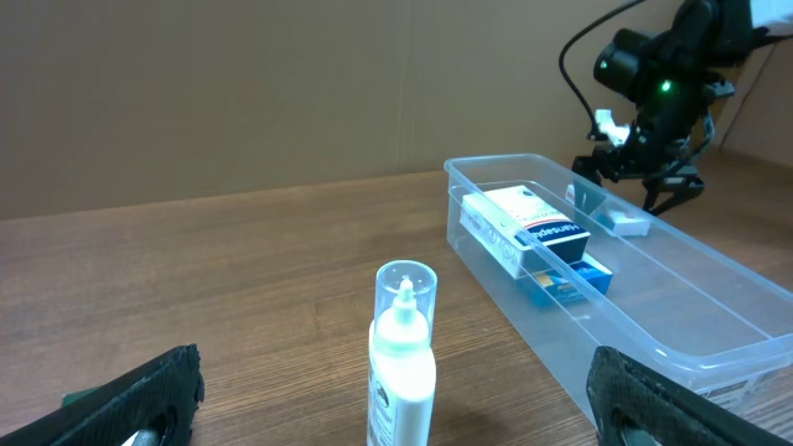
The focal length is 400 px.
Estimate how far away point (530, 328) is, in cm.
34.2
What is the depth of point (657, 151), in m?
0.44
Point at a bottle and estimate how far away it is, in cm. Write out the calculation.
Location: (400, 328)
Opposite edges: (369, 352), (432, 354)
Apparent size = sqrt((432 - 369)^2 + (354 - 352)^2) = 63 px
Physical size: about 3.0 cm
Depth = focal length * physical size / apparent size = 400 * 3.0 / 63 = 19.0 cm
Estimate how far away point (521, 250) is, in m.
0.33
